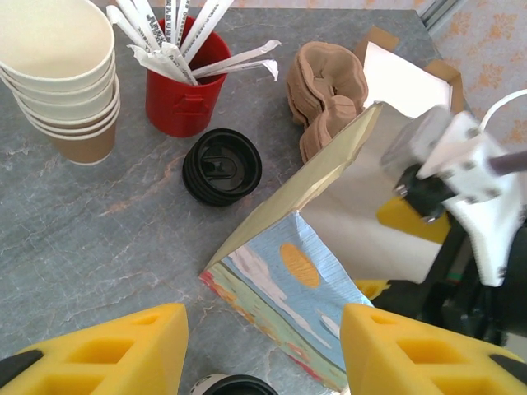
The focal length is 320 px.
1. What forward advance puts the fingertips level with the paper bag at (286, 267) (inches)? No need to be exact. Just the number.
4
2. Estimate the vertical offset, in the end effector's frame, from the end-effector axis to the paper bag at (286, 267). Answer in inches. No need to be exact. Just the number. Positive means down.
2
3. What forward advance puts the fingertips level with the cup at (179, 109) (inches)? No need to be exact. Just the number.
12
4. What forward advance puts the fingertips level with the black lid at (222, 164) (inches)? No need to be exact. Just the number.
12
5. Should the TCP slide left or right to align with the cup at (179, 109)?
left
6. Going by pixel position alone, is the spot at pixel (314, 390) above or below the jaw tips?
below
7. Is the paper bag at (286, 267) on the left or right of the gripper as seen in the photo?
right
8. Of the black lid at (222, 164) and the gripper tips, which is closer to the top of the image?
the black lid at (222, 164)
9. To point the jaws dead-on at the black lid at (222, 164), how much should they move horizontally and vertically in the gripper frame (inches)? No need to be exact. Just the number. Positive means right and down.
[-2, 3]
